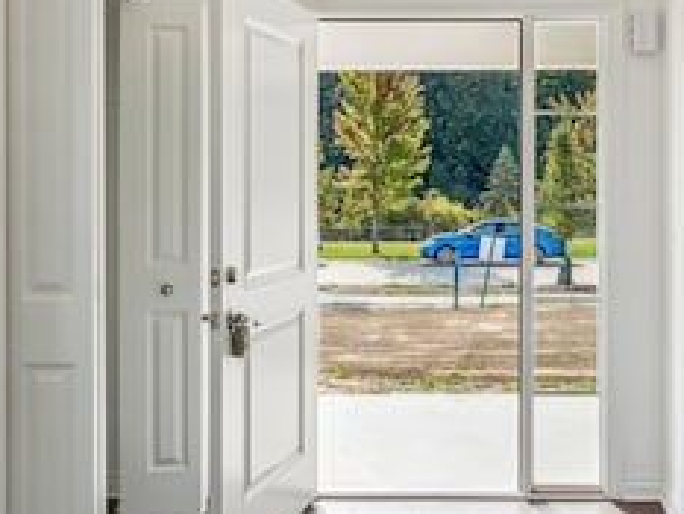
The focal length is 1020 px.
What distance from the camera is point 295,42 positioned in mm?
4086

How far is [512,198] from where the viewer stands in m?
11.1

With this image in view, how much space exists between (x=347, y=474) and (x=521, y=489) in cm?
92

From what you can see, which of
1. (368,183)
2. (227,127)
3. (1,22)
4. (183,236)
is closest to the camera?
(1,22)

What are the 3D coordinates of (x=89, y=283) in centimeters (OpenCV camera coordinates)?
(-69, 6, 295)

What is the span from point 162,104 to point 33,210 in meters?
1.25

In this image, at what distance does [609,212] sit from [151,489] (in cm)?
219

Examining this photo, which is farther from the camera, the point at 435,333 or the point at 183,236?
the point at 435,333

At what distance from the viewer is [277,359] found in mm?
4005

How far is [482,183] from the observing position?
1147 centimetres

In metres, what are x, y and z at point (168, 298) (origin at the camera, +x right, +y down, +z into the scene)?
(-0.68, 0.15, 4.22)

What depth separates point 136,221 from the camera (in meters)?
4.17

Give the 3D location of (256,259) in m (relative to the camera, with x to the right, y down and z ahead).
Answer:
(-0.30, 0.00, 3.78)

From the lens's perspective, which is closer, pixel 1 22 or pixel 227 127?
pixel 1 22

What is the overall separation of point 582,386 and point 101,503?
4.60 meters

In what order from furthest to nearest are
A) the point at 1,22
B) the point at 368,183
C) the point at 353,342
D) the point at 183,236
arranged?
the point at 368,183, the point at 353,342, the point at 183,236, the point at 1,22

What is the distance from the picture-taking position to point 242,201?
3.64 m

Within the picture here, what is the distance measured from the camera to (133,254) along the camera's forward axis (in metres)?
4.21

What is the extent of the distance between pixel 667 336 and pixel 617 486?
0.68 m

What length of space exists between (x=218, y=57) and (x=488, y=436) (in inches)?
126

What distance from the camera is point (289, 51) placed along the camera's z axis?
4.05m

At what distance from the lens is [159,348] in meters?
4.25

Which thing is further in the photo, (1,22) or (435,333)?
(435,333)
